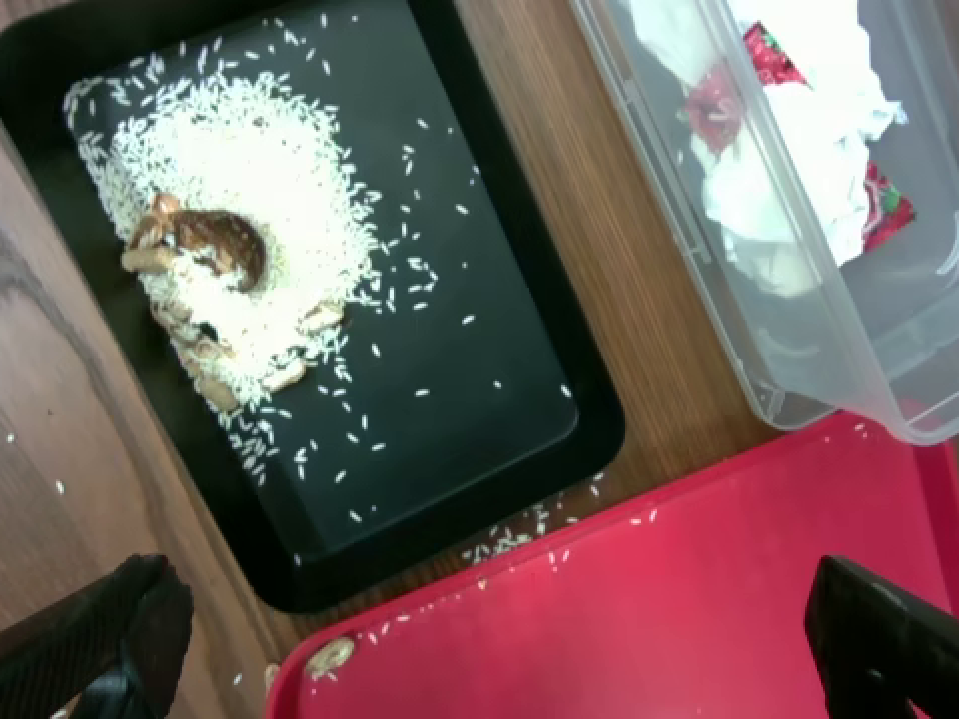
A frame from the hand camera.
Prompt: My fingers vs the black tray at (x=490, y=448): how far apart, left to right? No need to be exact.
Response: left by 4mm

